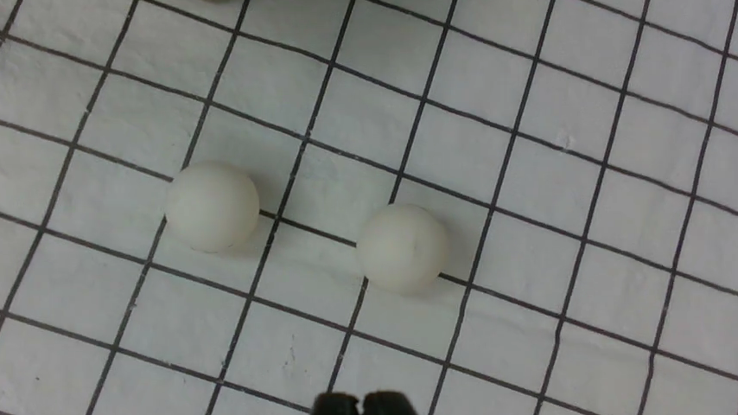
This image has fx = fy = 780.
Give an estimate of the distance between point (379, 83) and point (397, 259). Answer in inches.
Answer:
Somewhere around 3.7 inches.
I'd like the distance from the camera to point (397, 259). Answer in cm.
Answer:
Point (397, 259) sits about 34.4 centimeters away.
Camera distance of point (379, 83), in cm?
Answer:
Close to 38.6 centimeters.
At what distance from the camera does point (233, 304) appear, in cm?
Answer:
Around 35.0 centimeters.
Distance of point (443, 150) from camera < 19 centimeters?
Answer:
No
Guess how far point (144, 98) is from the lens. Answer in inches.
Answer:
Roughly 14.2 inches from the viewpoint.
